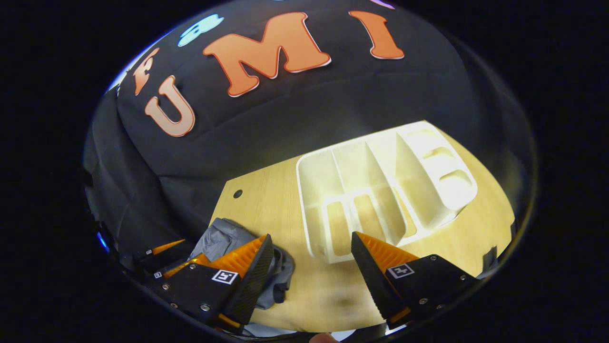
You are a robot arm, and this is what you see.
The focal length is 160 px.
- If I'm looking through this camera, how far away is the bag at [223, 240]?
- Approximately 15.2 in
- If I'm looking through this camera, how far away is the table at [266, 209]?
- Approximately 20.0 in
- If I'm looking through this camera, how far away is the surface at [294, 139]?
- Approximately 24.3 in
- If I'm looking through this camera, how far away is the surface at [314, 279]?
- Approximately 10.5 in
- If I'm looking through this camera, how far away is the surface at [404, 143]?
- Approximately 11.5 in
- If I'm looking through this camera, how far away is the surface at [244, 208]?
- Approximately 22.1 in
